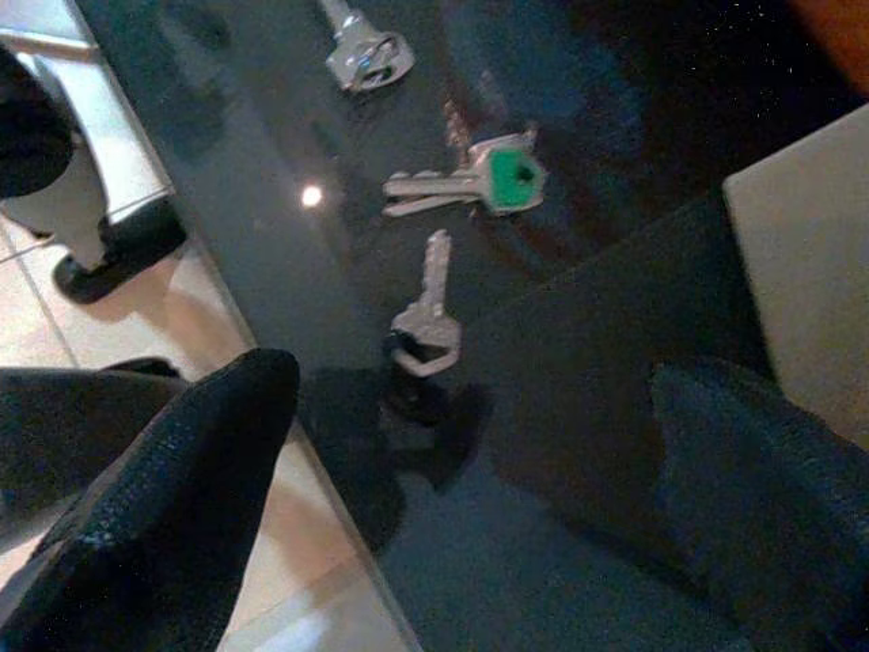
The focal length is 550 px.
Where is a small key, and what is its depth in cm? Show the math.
Pixel: (432, 332)
Endpoints: (426, 246), (426, 376)
Apparent size = 376 - 246 = 130 px
True size ≈ 4.4 cm
Distance = focal length × true size / apparent size = 550 × 4.4 / 130 = 18.6 cm
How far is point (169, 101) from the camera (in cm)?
18.2
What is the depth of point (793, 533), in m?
0.065
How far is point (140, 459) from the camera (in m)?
0.064
